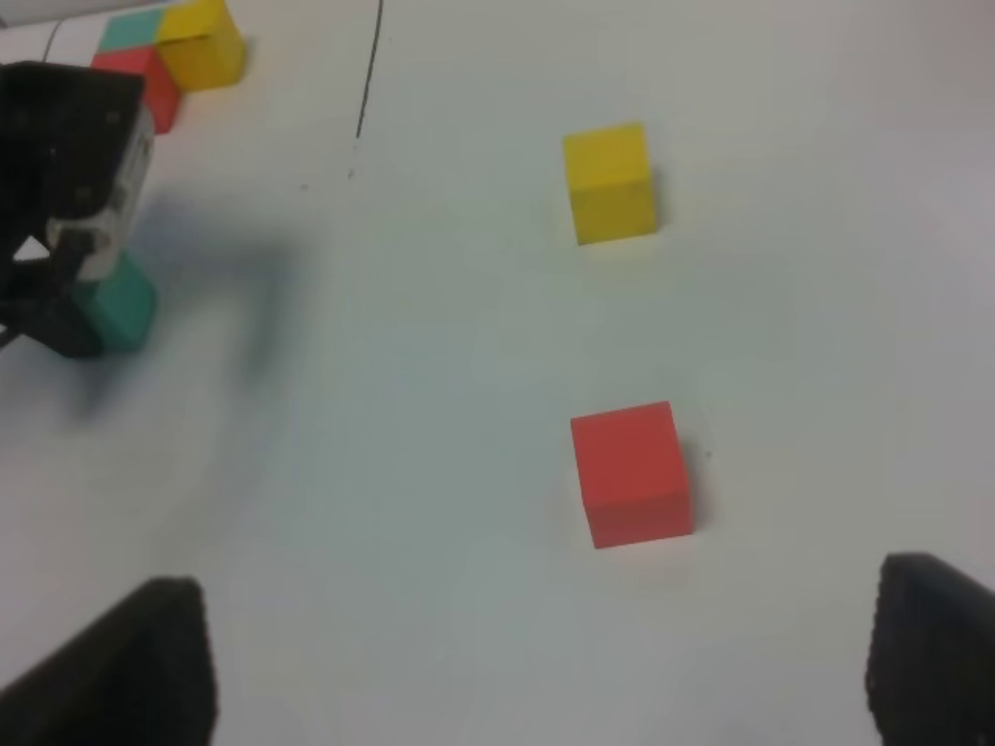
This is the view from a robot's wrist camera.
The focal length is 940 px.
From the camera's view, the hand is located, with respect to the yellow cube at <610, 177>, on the left.
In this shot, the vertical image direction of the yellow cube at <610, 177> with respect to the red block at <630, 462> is up.
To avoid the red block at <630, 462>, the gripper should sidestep left.
